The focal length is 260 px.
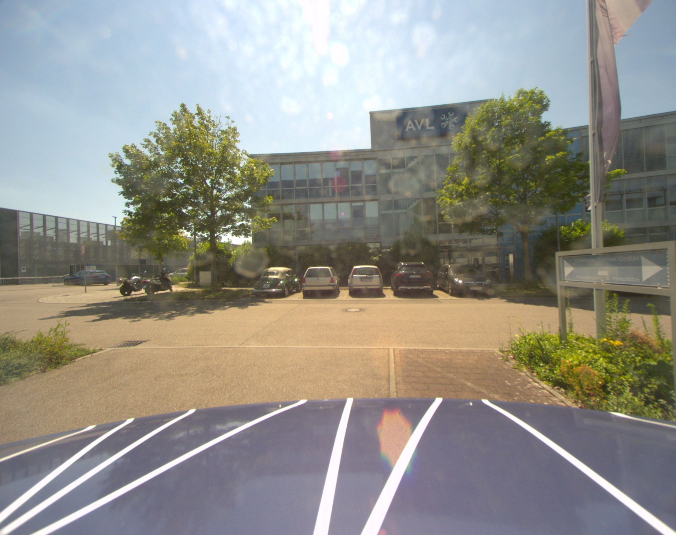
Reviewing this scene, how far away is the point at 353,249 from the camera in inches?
727

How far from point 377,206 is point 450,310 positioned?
1473cm

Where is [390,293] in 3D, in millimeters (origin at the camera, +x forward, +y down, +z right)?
(14874, 1461, 3019)

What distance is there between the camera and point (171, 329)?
7.55 m

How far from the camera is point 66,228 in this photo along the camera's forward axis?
125 ft

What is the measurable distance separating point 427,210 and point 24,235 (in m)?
47.6

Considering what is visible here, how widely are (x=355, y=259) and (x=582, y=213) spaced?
17.9 metres

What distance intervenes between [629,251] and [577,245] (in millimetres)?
7175

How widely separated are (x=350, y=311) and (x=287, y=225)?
589 inches

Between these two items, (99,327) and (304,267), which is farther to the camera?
(304,267)

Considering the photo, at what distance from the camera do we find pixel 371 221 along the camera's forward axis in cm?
2248

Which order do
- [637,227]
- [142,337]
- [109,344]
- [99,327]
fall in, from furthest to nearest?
[637,227] → [99,327] → [142,337] → [109,344]

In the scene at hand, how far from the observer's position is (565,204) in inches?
495

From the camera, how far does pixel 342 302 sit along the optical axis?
11.6 meters

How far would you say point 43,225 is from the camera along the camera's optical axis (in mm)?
35895

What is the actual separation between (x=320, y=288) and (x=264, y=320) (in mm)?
4264

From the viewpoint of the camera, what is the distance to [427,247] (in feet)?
58.6

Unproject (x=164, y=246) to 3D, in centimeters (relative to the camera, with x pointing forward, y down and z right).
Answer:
(2283, -180, -1451)

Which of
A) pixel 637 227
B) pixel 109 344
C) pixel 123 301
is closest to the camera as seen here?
pixel 109 344

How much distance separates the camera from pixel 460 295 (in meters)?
12.9

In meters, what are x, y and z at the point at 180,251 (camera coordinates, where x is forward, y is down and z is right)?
(23.07, -1.40, -13.30)

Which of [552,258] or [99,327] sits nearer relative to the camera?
[99,327]

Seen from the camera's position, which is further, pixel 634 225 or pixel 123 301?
pixel 634 225
